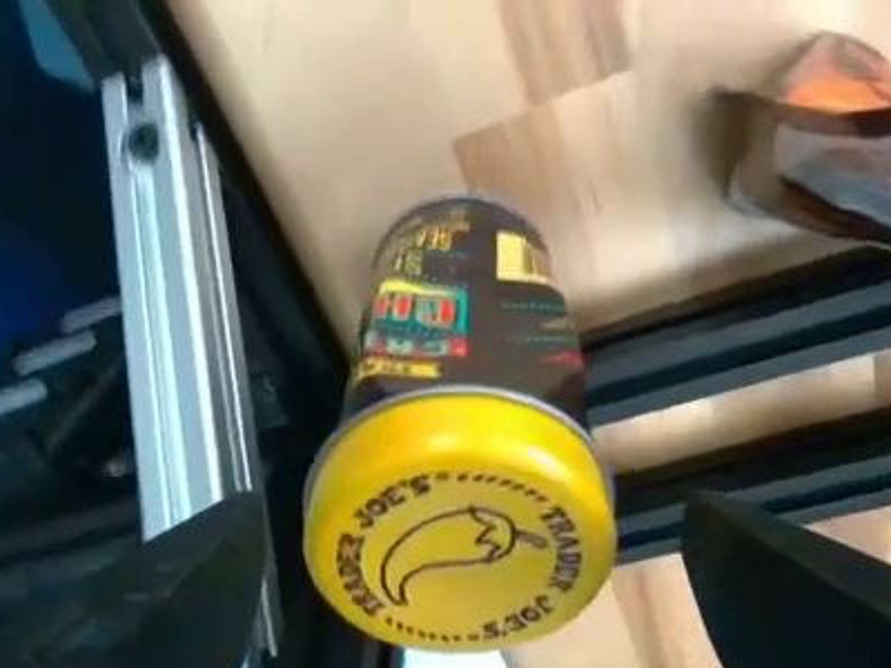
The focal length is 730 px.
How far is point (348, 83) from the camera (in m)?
0.175
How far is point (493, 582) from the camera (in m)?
0.112
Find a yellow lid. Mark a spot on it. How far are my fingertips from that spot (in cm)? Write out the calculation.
Where the fingertips would meet: pixel (492, 524), depth: about 10.9 cm
Yellow lid: pixel (457, 542), depth: about 10.8 cm
Forward = object depth - fingertip depth = 10.8 - 10.9 = -0.1 cm
Right of the fingertips: about -0.5 cm
Down from the fingertips: about 0.3 cm
Straight-line distance = sqrt(forward^2 + right^2 + down^2) = sqrt((-0.1)^2 + (-0.5)^2 + 0.3^2) = 0.6 cm
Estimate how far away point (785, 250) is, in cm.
18.9
